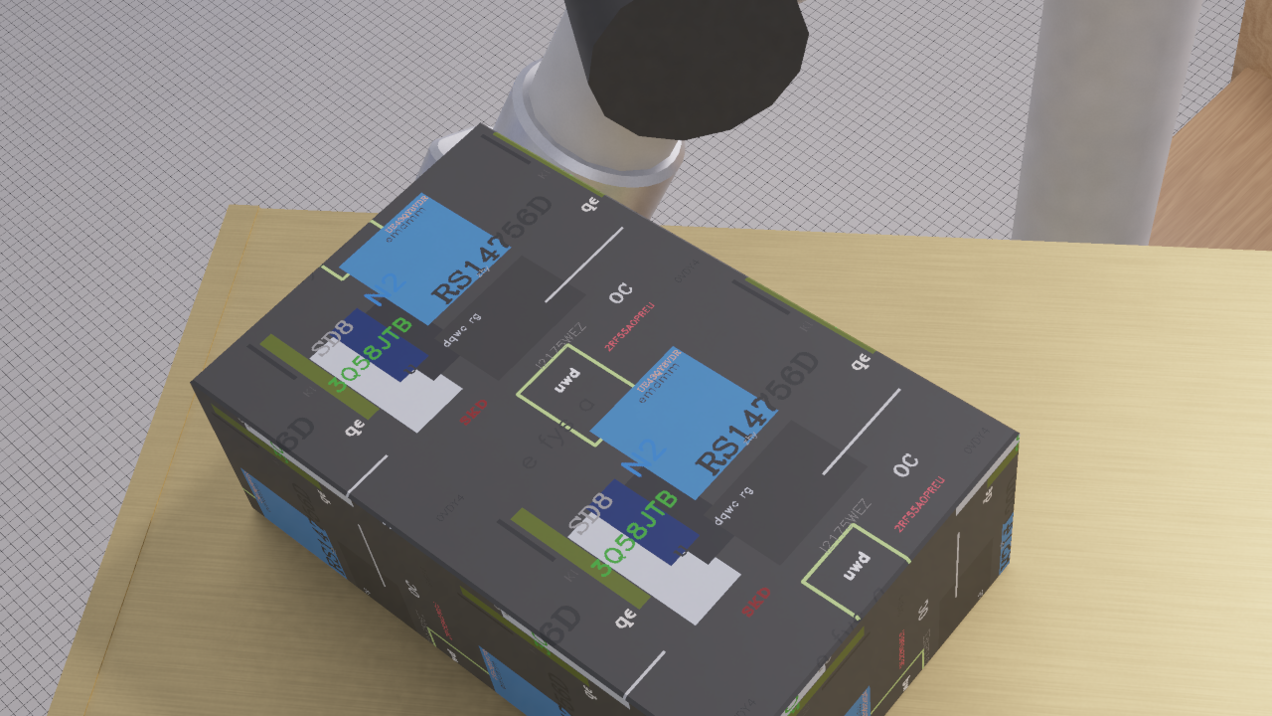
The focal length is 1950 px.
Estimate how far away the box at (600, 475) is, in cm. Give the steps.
Real size ≈ 17.1 cm
Edges: (287, 294), (927, 663)
Apparent size = √((927 − 287)² + (663 − 294)²) = 739 px
Distance = focal length × real size ÷ apparent size = 1950 × 17.1 ÷ 739 = 45.1 cm
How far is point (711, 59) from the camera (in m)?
0.694
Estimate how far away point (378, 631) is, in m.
0.466
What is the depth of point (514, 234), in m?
0.462
